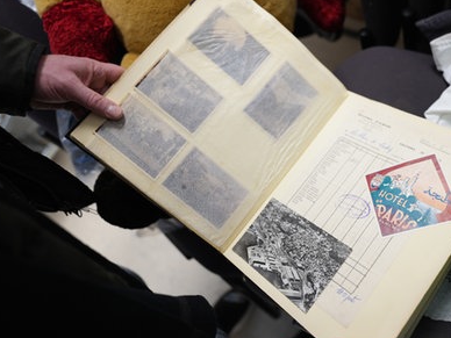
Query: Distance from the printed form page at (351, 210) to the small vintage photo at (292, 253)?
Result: 83 millimetres
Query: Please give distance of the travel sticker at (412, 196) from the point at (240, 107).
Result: 229 millimetres
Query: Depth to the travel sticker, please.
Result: 593 millimetres
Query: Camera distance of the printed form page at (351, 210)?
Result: 609 millimetres
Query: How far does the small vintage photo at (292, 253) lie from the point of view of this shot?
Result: 602 millimetres
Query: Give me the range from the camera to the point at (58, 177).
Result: 653 millimetres
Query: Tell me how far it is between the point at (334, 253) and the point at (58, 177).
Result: 346 millimetres
